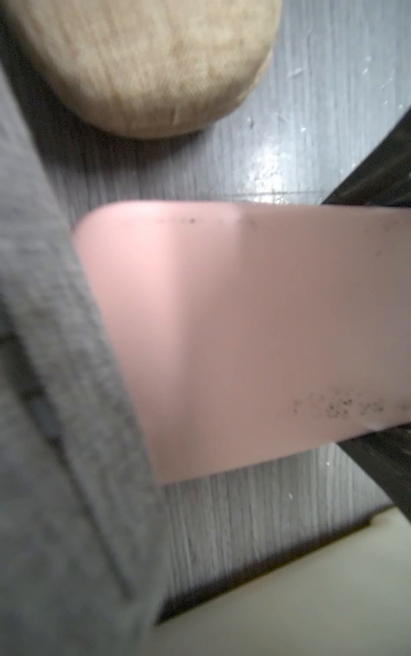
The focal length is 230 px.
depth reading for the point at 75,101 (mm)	53
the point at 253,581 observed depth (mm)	95
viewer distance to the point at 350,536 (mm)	105
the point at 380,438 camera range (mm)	68
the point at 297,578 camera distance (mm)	93
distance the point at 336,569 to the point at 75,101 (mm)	174
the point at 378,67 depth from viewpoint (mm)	89
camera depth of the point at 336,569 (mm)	92
